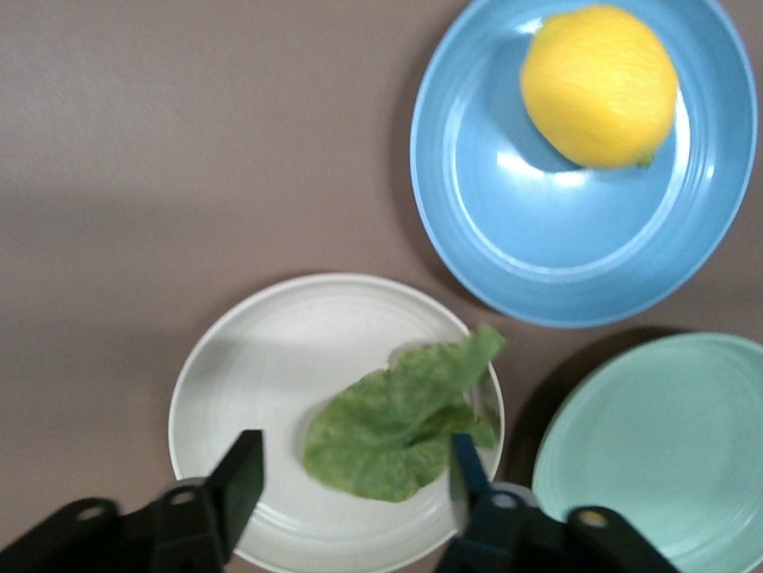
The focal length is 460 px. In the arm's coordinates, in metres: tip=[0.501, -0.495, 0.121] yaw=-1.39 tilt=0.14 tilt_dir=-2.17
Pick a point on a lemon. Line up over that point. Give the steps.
Lemon: pixel (597, 76)
Spot straight below the gripper: (348, 357)
Error right in the image ≈ 0.113 m
Error up in the image ≈ 0.146 m
Image right, in the arm's axes = (cos(yaw), sin(yaw)) = (cos(-1.39), sin(-1.39)) = (0.180, -0.984)
Image up, in the arm's axes = (-sin(yaw), cos(yaw)) = (0.984, 0.180)
Move = error right × image right + error up × image up = 0.113 × (0.180, -0.984) + 0.146 × (0.984, 0.180) = (0.164, -0.085) m
Goal = tip + move = (0.501, -0.495) + (0.164, -0.085) = (0.665, -0.580) m
Length of the move = √(0.164² + (-0.085)²) = 0.185 m
Lined up to begin with (within 0.02 m)? 0.185 ≥ 0.02, so no
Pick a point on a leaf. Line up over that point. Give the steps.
Leaf: pixel (377, 441)
Spot straight below the gripper: (348, 357)
Error right in the image ≈ 0.016 m
Error up in the image ≈ -0.053 m
Image right, in the arm's axes = (cos(yaw), sin(yaw)) = (cos(-1.39), sin(-1.39)) = (0.180, -0.984)
Image up, in the arm's axes = (-sin(yaw), cos(yaw)) = (0.984, 0.180)
Move = error right × image right + error up × image up = 0.016 × (0.180, -0.984) + (-0.053) × (0.984, 0.180) = (-0.049, -0.025) m
Goal = tip + move = (0.501, -0.495) + (-0.049, -0.025) = (0.452, -0.520) m
Length of the move = √((-0.049)² + (-0.025)²) = 0.055 m
Lined up to begin with (within 0.02 m)? 0.055 ≥ 0.02, so no
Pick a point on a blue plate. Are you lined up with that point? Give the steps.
Blue plate: pixel (560, 244)
Spot straight below the gripper: (348, 357)
Error right in the image ≈ 0.129 m
Error up in the image ≈ 0.066 m
Image right, in the arm's axes = (cos(yaw), sin(yaw)) = (cos(-1.39), sin(-1.39)) = (0.180, -0.984)
Image up, in the arm's axes = (-sin(yaw), cos(yaw)) = (0.984, 0.180)
Move = error right × image right + error up × image up = 0.129 × (0.180, -0.984) + 0.066 × (0.984, 0.180) = (0.088, -0.115) m
Goal = tip + move = (0.501, -0.495) + (0.088, -0.115) = (0.589, -0.610) m
Length of the move = √(0.088² + (-0.115)²) = 0.145 m
Lined up (within 0.02 m)? 0.145 ≥ 0.02, so no
